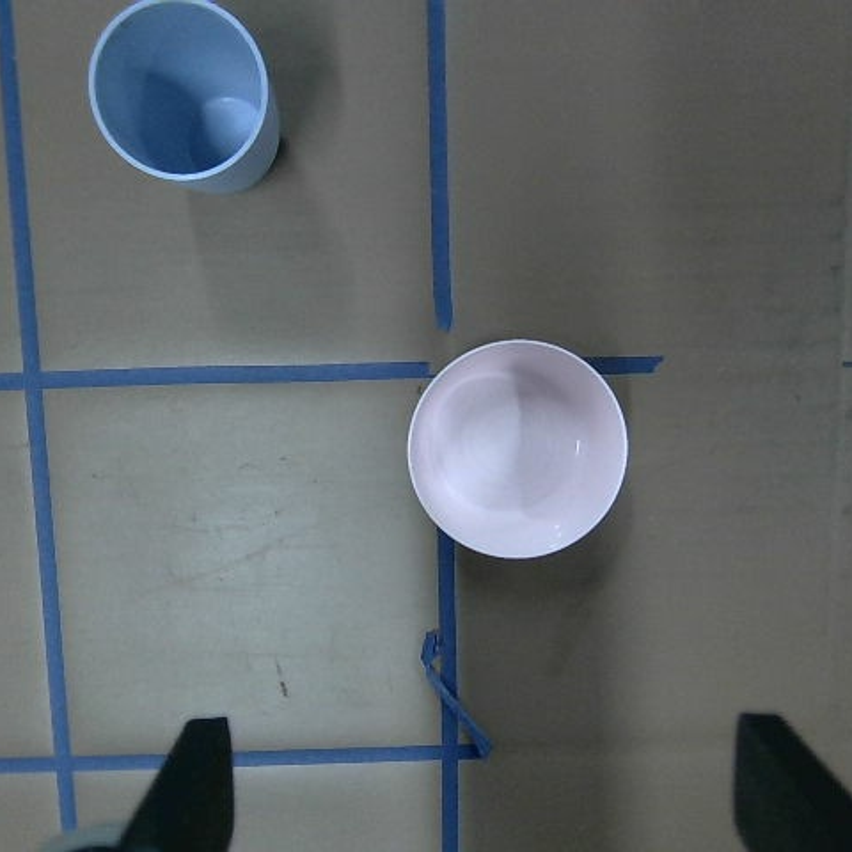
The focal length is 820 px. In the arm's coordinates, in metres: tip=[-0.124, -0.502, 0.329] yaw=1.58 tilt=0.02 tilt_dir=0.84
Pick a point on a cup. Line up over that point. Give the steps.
Cup: pixel (180, 93)
Going straight down, the gripper lands at: (435, 460)
Offset right in the image: about -0.135 m
Offset up in the image: about 0.204 m
Image right, in the arm's axes = (cos(yaw), sin(yaw)) = (cos(1.58), sin(1.58)) = (-0.009, 1.000)
Image up, in the arm's axes = (-sin(yaw), cos(yaw)) = (-1.000, -0.009)
Move = offset right * image right + offset up * image up = -0.135 * (-0.009, 1.000) + 0.204 * (-1.000, -0.009) = (-0.203, -0.137) m
Target = tip + move = (-0.124, -0.502) + (-0.203, -0.137) = (-0.327, -0.639) m
Length of the move = sqrt((-0.203)^2 + (-0.137)^2) = 0.245 m
Already lined up (within 0.02 m)? 0.245 >= 0.02, so no
